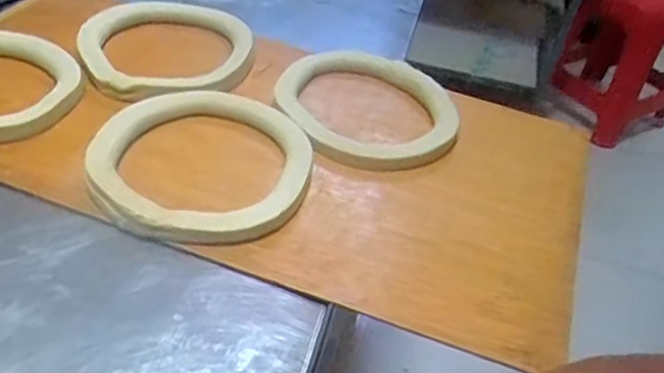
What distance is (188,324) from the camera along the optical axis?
52.6 centimetres

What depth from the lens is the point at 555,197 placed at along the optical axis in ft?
2.335

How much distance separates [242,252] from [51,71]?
0.392 metres

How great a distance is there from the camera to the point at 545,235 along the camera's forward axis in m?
0.663

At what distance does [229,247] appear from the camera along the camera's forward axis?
1.926 ft

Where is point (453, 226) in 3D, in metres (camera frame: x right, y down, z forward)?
(0.128, 0.042, 0.656)

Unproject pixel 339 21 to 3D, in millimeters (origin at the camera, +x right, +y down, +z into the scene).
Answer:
(11, -269, 1013)

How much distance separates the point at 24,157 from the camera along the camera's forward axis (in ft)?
2.205

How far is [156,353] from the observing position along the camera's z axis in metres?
0.505

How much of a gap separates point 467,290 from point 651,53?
200.4cm

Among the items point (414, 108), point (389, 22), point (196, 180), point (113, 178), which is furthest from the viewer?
point (389, 22)

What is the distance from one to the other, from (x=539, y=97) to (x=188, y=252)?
231.9cm

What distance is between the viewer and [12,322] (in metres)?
0.516

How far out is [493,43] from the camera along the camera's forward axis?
235.7cm

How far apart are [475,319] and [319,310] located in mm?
139

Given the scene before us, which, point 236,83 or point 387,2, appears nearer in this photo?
point 236,83

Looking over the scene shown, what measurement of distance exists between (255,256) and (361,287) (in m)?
0.103

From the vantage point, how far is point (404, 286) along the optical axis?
22.75 inches

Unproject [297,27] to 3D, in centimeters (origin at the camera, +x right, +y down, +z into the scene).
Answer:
(-5.7, -26.4, 103.9)

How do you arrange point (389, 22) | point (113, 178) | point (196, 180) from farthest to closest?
1. point (389, 22)
2. point (196, 180)
3. point (113, 178)

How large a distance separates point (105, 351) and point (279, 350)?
140 mm

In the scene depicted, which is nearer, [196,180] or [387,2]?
[196,180]

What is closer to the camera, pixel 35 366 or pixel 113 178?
pixel 35 366
